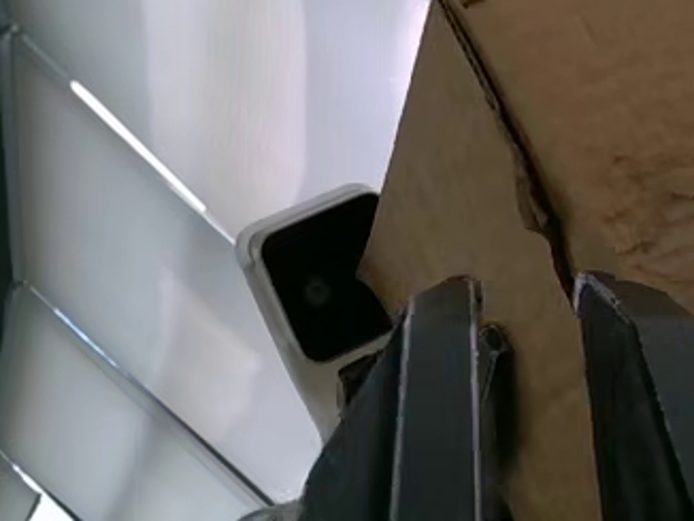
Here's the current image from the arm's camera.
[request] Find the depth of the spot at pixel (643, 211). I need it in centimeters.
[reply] About 10.9 cm from the camera.
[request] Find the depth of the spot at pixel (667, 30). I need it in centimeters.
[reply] About 12.0 cm from the camera.
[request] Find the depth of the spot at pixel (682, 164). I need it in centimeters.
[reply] About 11.2 cm from the camera.
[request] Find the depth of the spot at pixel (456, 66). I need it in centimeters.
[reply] About 12.0 cm from the camera.
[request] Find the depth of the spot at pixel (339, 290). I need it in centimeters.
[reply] About 24.2 cm from the camera.
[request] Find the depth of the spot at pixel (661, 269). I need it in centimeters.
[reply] About 10.6 cm from the camera.
